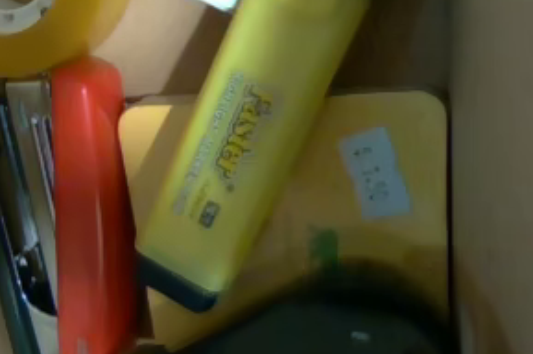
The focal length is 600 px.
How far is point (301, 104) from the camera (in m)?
0.13
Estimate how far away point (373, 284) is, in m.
0.15
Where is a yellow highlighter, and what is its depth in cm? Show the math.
Position in the image: (303, 6)
Endpoints: (225, 36), (329, 82)
Size in the image = √((329 - 225)² + (82 - 36)²) = 114 px
Actual size ≈ 2.4 cm
Distance from the camera = focal length · actual size / size in the image = 600 · 2.4 / 114 = 12.6 cm
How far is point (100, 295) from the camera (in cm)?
16.0
